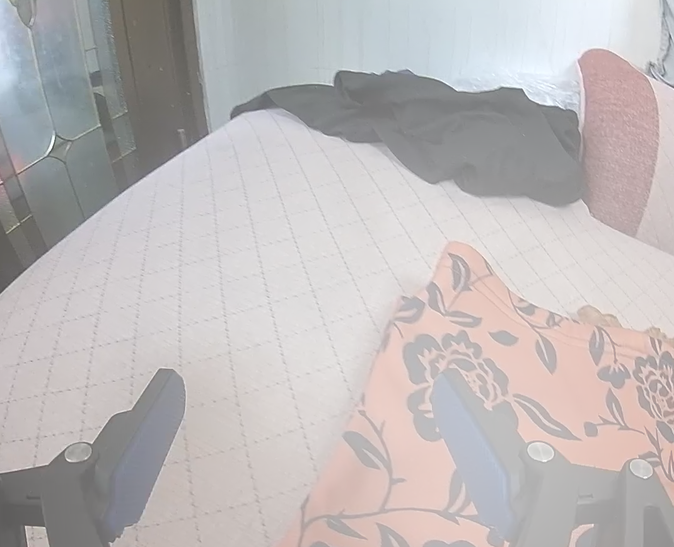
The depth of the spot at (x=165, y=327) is 10 in.
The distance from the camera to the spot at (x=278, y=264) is 13 in.
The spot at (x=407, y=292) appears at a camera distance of 12 in.
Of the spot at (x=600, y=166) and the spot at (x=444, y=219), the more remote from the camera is the spot at (x=600, y=166).
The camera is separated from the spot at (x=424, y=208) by 15 in.
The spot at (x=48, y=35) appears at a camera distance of 17 in.
